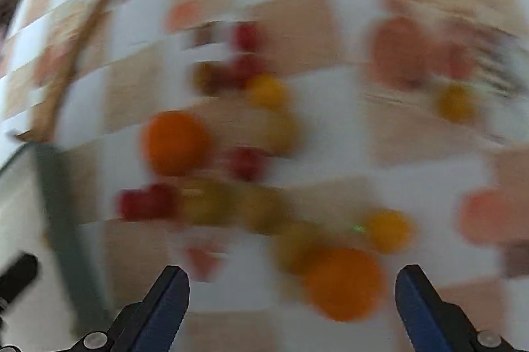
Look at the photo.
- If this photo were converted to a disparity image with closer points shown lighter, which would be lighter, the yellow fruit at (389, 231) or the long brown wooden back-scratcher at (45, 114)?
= the yellow fruit
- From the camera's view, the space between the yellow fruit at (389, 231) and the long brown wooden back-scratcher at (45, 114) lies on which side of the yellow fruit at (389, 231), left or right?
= left
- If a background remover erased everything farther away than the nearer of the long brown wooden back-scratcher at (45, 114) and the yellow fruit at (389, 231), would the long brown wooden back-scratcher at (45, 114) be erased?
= yes
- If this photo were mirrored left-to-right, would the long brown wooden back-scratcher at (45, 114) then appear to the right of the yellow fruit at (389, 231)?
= yes
